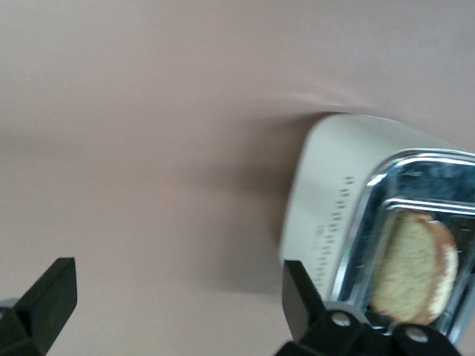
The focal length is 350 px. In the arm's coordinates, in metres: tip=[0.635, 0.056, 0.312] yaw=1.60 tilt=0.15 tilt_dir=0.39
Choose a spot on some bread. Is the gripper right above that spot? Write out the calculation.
Bread: at (416, 270)
Spot straight below the gripper: (183, 126)
Offset right in the picture ≈ 0.206 m
Offset up in the picture ≈ -0.095 m
Picture right, in the arm's axes = (cos(yaw), sin(yaw)) = (cos(1.60), sin(1.60)) = (-0.029, 1.000)
Picture up, in the arm's axes = (-sin(yaw), cos(yaw)) = (-1.000, -0.029)
Move = offset right × picture right + offset up × picture up = 0.206 × (-0.029, 1.000) + (-0.095) × (-1.000, -0.029) = (0.089, 0.209) m
Goal = tip + move = (0.635, 0.056) + (0.089, 0.209) = (0.724, 0.265) m
Distance to move = √(0.089² + 0.209²) = 0.227 m
Lined up (within 0.02 m)? 0.227 ≥ 0.02, so no
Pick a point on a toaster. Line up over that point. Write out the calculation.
Toaster: at (368, 168)
Spot straight below the gripper: (183, 126)
Offset right in the picture ≈ 0.170 m
Offset up in the picture ≈ -0.009 m
Picture right, in the arm's axes = (cos(yaw), sin(yaw)) = (cos(1.60), sin(1.60)) = (-0.029, 1.000)
Picture up, in the arm's axes = (-sin(yaw), cos(yaw)) = (-1.000, -0.029)
Move = offset right × picture right + offset up × picture up = 0.170 × (-0.029, 1.000) + (-0.009) × (-1.000, -0.029) = (0.004, 0.170) m
Goal = tip + move = (0.635, 0.056) + (0.004, 0.170) = (0.639, 0.226) m
Distance to move = √(0.004² + 0.170²) = 0.170 m
Already lined up (within 0.02 m)? 0.170 ≥ 0.02, so no
